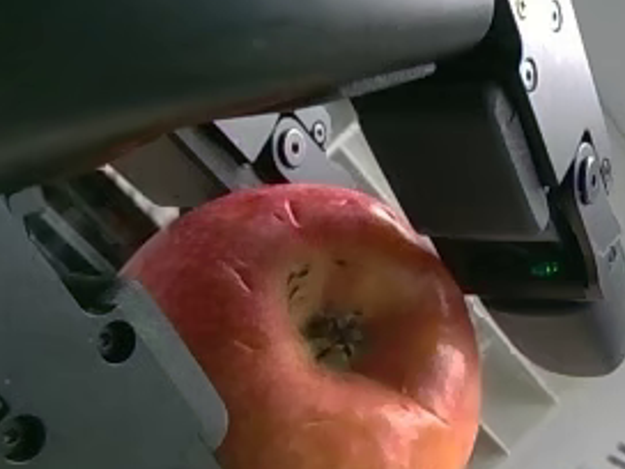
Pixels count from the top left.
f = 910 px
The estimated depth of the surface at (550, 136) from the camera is 127 millimetres.
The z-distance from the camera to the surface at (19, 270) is 85 millimetres.
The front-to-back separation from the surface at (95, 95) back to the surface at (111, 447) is 27 millimetres.
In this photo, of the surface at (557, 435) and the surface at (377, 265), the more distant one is the surface at (557, 435).
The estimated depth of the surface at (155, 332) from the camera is 97 millimetres.
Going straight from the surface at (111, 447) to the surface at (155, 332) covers 12 millimetres.
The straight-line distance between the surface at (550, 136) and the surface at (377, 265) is 32 millimetres.
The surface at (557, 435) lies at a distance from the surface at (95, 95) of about 4186 millimetres.
